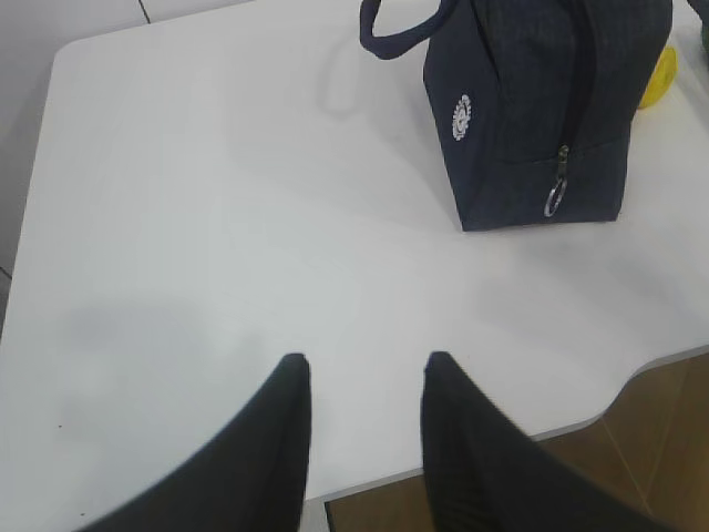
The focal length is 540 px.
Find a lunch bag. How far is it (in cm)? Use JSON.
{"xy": [535, 83], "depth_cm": 34.8}
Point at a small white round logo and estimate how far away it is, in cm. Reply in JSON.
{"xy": [463, 110], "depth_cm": 42.5}
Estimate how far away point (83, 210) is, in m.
0.504
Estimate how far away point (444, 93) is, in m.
0.467
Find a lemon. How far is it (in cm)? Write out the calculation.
Position in the image: (666, 69)
Edge pixels: (650, 105), (674, 50)
Span in the image = sqrt((674 - 650)^2 + (105 - 50)^2) = 60 px
Actual span ≈ 5.2 cm
Depth = focal length * actual span / span in the image = 540 * 5.2 / 60 = 46.8 cm
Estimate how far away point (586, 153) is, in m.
0.385
